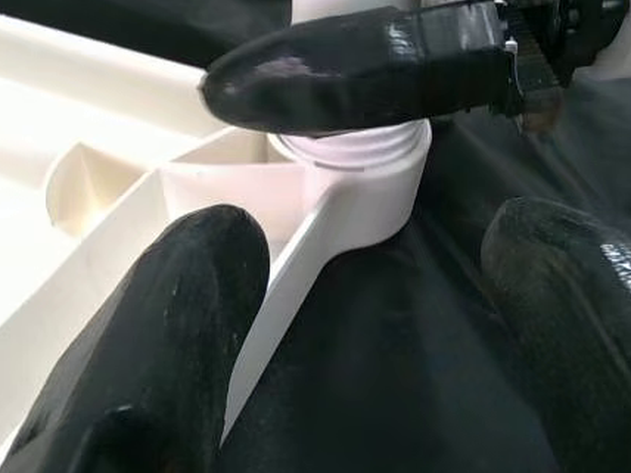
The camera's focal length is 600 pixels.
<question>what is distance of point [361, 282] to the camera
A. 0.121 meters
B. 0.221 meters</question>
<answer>B</answer>
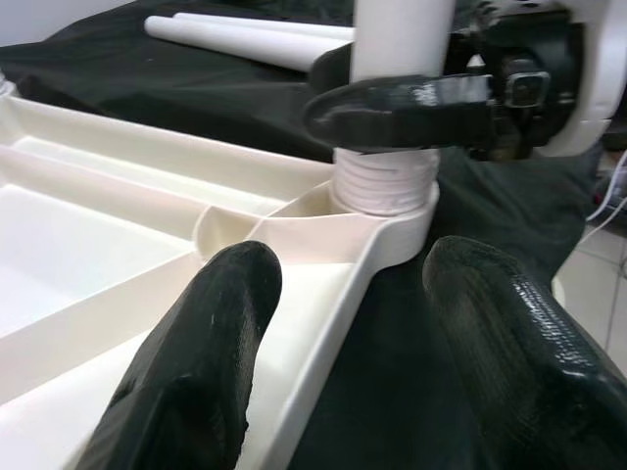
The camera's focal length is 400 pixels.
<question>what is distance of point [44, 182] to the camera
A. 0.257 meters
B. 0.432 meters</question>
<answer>A</answer>
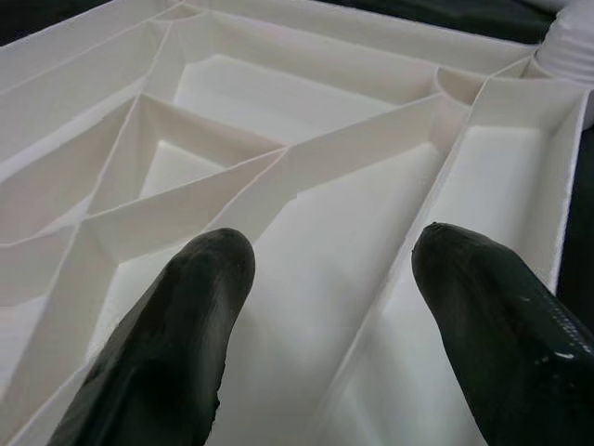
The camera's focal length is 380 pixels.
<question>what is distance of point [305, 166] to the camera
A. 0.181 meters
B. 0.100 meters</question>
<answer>A</answer>
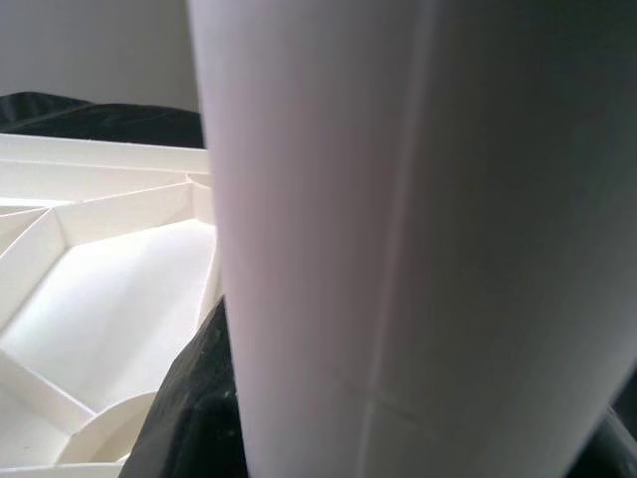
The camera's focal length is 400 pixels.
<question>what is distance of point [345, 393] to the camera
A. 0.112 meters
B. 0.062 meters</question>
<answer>B</answer>
